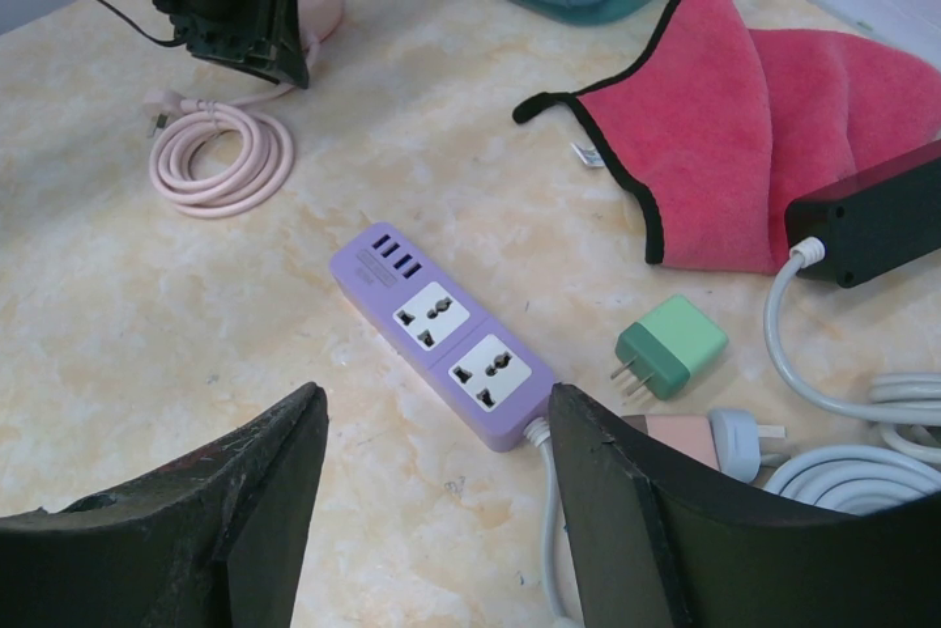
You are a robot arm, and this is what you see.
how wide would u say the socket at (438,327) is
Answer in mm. 52
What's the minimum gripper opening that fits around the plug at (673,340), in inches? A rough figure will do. 2
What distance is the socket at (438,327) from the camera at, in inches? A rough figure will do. 13
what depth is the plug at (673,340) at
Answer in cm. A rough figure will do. 30
